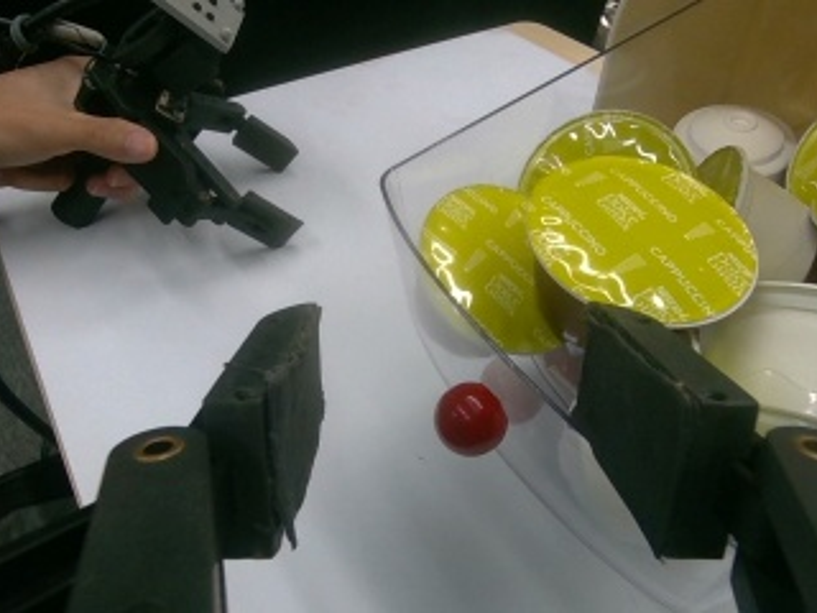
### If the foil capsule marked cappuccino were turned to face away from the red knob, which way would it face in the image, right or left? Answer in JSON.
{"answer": "right"}

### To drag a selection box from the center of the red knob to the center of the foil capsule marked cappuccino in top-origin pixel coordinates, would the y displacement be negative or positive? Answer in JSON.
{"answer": "negative"}

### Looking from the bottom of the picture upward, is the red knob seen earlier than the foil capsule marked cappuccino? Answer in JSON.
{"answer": "yes"}

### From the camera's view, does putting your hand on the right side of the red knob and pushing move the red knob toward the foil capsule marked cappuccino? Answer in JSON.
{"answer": "no"}

